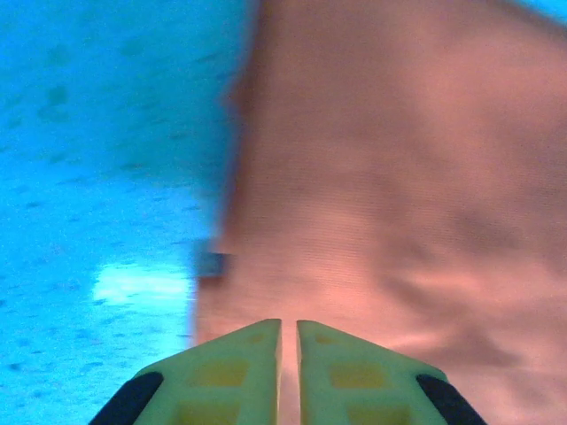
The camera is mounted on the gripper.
Prompt: which is nearer, the spot at pixel x=213, y=377 or the spot at pixel x=538, y=243
Response: the spot at pixel x=213, y=377

Prompt: Between the spot at pixel x=171, y=37 and the spot at pixel x=283, y=195, what's closest to the camera?
Response: the spot at pixel x=171, y=37

Prompt: I'd like the distance from the camera to the spot at pixel x=132, y=366. Measure in meters.
Response: 0.145 m

Prompt: How far apart are the spot at pixel x=272, y=297 and the spot at pixel x=171, y=37 in real space, point to point, in meters?
Response: 0.107 m

Prompt: what depth is the spot at pixel x=493, y=155 at
Measure in meters.
Response: 0.152 m

Prompt: What distance is the spot at pixel x=272, y=297 from the camera at, in meters?
Response: 0.152 m

